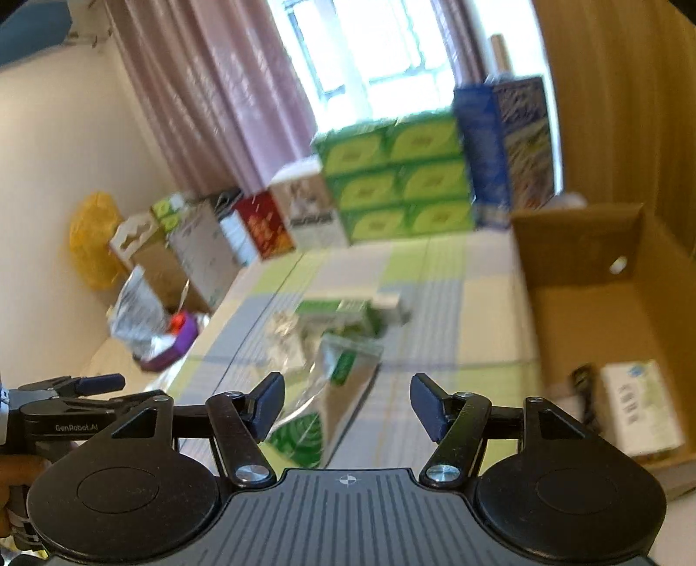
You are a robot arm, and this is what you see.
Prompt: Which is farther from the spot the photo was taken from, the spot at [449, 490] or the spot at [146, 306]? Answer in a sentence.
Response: Comparing how far the spot at [449, 490] and the spot at [146, 306] are from the camera, the farther is the spot at [146, 306].

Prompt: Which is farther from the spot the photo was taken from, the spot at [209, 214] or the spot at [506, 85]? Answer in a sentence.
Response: Comparing how far the spot at [209, 214] and the spot at [506, 85] are from the camera, the farther is the spot at [209, 214].

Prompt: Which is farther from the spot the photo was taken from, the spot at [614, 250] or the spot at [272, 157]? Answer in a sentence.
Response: Comparing how far the spot at [614, 250] and the spot at [272, 157] are from the camera, the farther is the spot at [272, 157].

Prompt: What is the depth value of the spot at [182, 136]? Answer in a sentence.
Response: Along the camera's viewing axis, the spot at [182, 136] is 63.3 inches out.

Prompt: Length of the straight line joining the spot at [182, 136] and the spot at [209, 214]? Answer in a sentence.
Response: The distance of the spot at [182, 136] from the spot at [209, 214] is about 27.9 inches.

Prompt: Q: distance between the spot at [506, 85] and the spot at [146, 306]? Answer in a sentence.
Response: As the crow flies, the spot at [506, 85] to the spot at [146, 306] is 52.8 inches.

